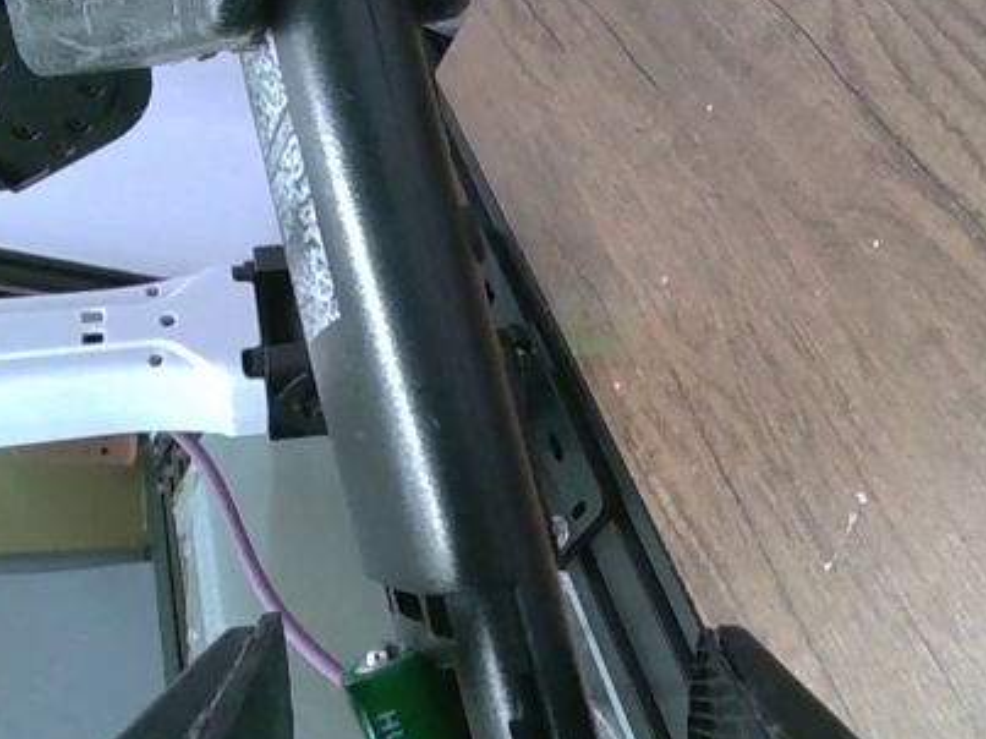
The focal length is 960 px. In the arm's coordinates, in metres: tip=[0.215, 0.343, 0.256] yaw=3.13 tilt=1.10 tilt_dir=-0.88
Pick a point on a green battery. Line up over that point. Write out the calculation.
Green battery: pixel (402, 698)
Spot straight below the gripper: (529, 682)
Gap right in the picture ≈ -0.011 m
Gap up in the picture ≈ -0.001 m
Picture right, in the arm's axes = (cos(yaw), sin(yaw)) = (cos(3.13), sin(3.13)) = (-1.000, 0.012)
Picture up, in the arm's axes = (-sin(yaw), cos(yaw)) = (-0.012, -1.000)
Move = gap right × picture right + gap up × picture up = -0.011 × (-1.000, 0.012) + (-0.001) × (-0.012, -1.000) = (0.011, 0.001) m
New position = tip + move = (0.215, 0.343) + (0.011, 0.001) = (0.226, 0.344) m
Length of the move = √(0.011² + 0.001²) = 0.011 m
Lined up already (within 0.02 m)? 0.011 < 0.02, so yes
